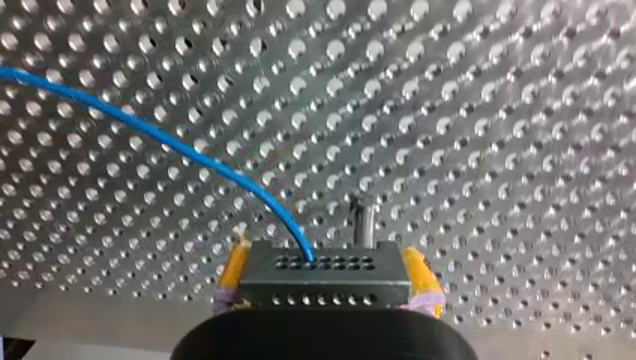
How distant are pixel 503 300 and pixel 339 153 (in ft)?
0.51

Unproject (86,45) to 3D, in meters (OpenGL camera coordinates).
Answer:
(-0.126, 0.080, -0.245)

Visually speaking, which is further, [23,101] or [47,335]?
[47,335]

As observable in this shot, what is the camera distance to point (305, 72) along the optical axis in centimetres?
23.8

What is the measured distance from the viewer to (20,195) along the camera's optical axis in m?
0.31

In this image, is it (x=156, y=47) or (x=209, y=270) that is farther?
(x=209, y=270)

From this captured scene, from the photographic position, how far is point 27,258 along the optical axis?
339 mm

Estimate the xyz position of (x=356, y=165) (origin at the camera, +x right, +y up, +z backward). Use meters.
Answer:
(0.021, 0.016, -0.265)

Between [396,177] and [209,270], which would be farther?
[209,270]

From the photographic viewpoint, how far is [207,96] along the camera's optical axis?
253 mm

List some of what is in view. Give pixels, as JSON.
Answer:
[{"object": "blue cable", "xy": [173, 143]}]

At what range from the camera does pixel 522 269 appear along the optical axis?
0.29 metres

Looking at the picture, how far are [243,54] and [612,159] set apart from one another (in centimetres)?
20.5

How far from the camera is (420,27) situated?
220mm

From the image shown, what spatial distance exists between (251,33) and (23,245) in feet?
0.81

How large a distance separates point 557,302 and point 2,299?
0.42 meters

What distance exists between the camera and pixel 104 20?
0.24 metres

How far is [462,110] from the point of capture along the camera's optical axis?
0.789ft
